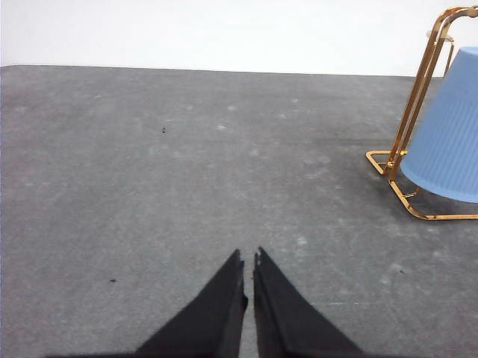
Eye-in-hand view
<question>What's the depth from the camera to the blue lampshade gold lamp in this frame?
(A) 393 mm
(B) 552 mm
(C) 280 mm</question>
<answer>C</answer>
